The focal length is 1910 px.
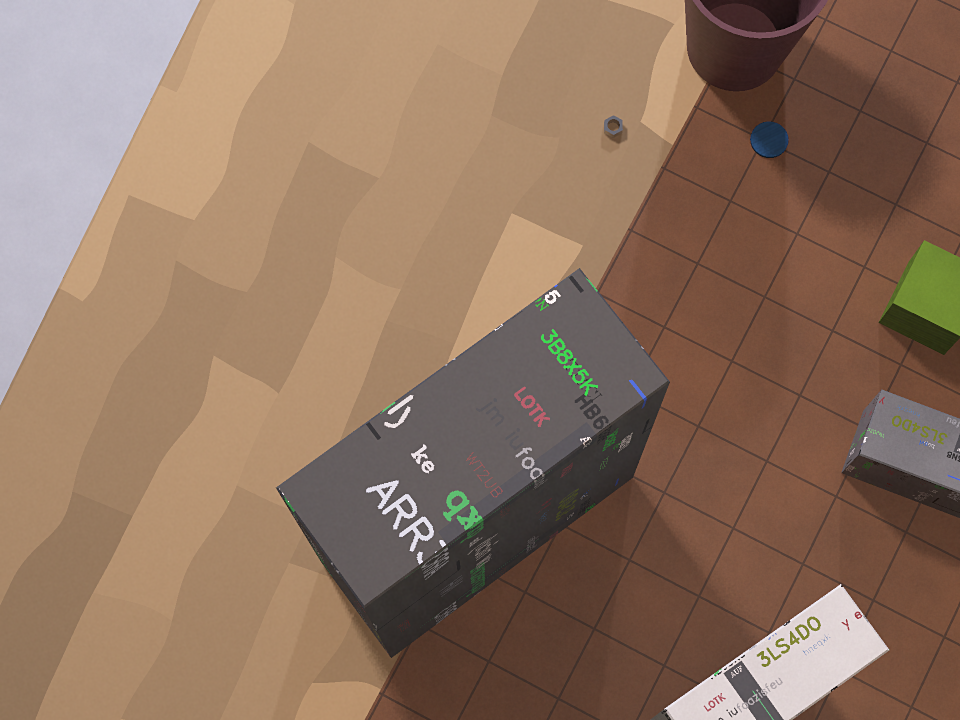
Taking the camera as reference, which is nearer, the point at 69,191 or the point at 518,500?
the point at 518,500

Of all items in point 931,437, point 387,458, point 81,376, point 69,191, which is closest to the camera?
point 387,458

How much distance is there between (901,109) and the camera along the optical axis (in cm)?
101.2

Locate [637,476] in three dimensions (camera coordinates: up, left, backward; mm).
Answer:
(-59, -80, -964)

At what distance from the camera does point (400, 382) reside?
0.979m

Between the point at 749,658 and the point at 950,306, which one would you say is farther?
the point at 950,306

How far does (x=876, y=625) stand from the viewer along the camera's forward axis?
0.945 metres

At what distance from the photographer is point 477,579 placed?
35.41 inches

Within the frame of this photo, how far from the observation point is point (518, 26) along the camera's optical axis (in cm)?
102.7

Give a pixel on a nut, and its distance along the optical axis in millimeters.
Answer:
(617, 122), 1010 millimeters

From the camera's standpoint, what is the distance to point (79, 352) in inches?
38.72

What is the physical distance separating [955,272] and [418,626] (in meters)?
0.320

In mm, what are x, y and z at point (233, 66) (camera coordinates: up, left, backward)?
(157, 132, -1022)

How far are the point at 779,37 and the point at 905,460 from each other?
0.699 feet

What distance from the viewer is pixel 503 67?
1.021 metres

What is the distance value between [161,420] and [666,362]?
260 mm

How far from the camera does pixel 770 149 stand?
1005mm

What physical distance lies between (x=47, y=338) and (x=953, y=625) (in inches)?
18.98

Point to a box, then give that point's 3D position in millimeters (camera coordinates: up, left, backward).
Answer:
[480,462], at (-41, 0, -754)
